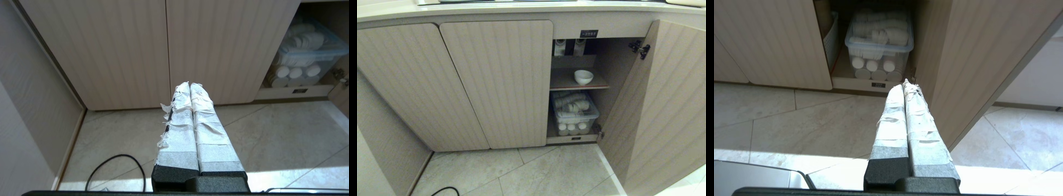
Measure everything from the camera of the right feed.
Tell me the distance from the camera to the surface at (741, 129).
30.9 inches
Say the depth of the open door located at (973, 68).
14.1 inches
The surface at (981, 135) vs the surface at (798, 151): is the first one farther from the camera?
Yes
Would you say the surface at (1010, 93) sits under 70 inches away from the camera?
Yes
